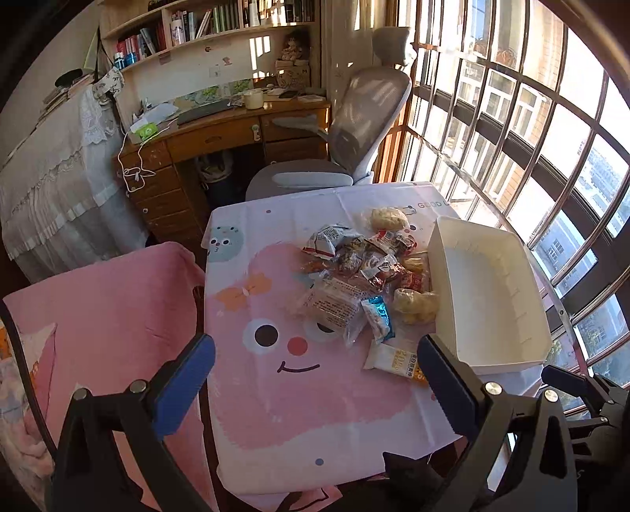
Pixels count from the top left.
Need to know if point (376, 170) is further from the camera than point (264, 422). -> yes
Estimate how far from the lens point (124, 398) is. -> 56 millimeters
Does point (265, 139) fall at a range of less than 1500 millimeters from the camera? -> yes
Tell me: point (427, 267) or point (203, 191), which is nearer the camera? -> point (427, 267)
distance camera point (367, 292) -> 420 millimeters
